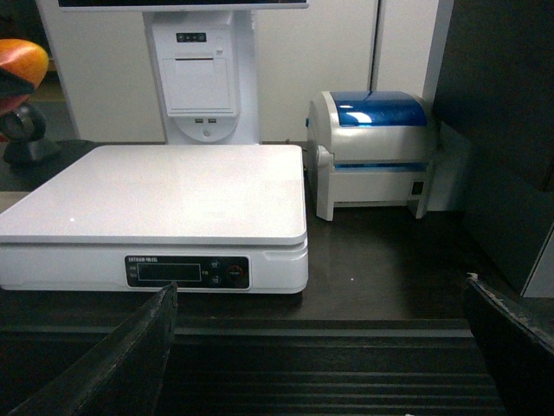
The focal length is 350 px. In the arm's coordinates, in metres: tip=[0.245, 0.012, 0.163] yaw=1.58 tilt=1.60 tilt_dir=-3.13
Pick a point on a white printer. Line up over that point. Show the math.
White printer: at (372, 139)
Where the gripper would land: below the image
Gap right in the image ≈ 0.107 m
Gap up in the image ≈ 0.398 m
Image right, in the arm's axes = (cos(yaw), sin(yaw)) = (cos(1.58), sin(1.58)) = (-0.009, 1.000)
Image up, in the arm's axes = (-sin(yaw), cos(yaw)) = (-1.000, -0.009)
Move = gap right × image right + gap up × image up = 0.107 × (-0.009, 1.000) + 0.398 × (-1.000, -0.009) = (-0.399, 0.103) m
New position = tip + move = (0.245, 0.012) + (-0.399, 0.103) = (-0.154, 0.115) m
Length of the move = √((-0.399)² + 0.103²) = 0.412 m
Lined up to begin with (within 0.02 m)? 0.412 ≥ 0.02, so no
